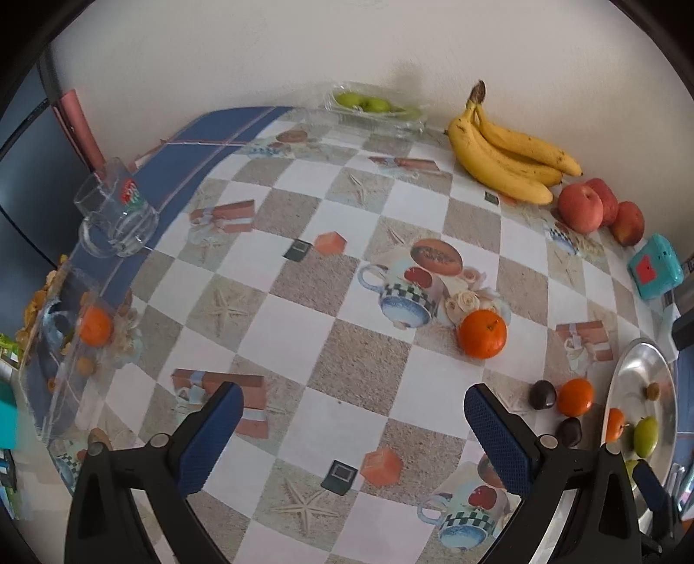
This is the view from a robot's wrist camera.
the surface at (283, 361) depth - 20.5 centimetres
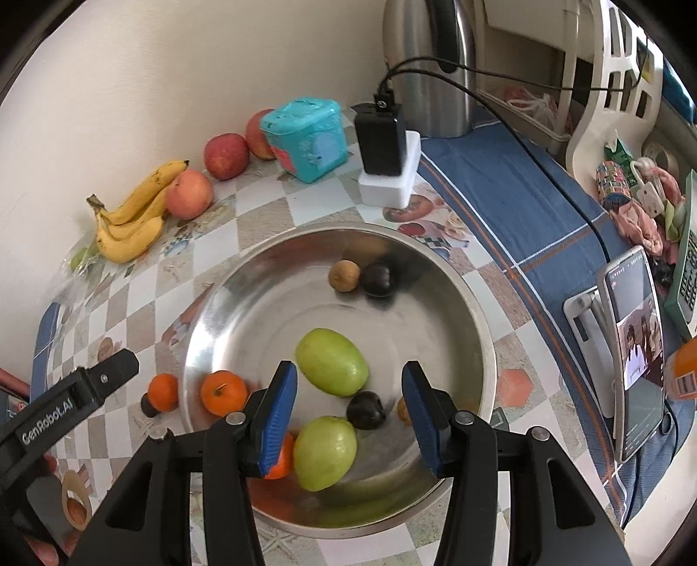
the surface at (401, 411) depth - 15.9 centimetres
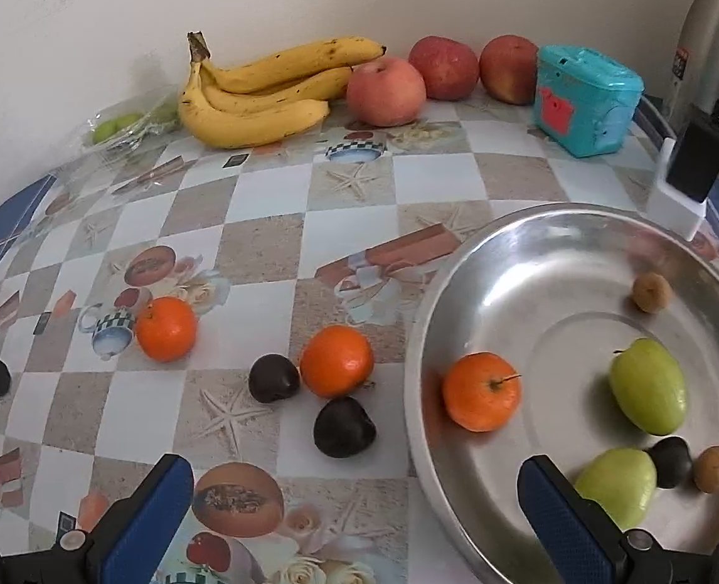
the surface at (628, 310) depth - 19.9 centimetres
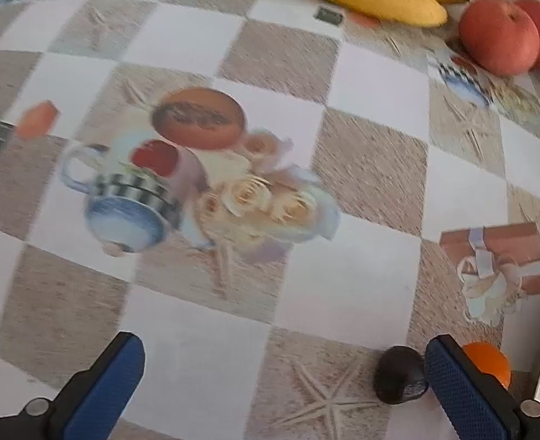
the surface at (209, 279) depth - 14.8 centimetres
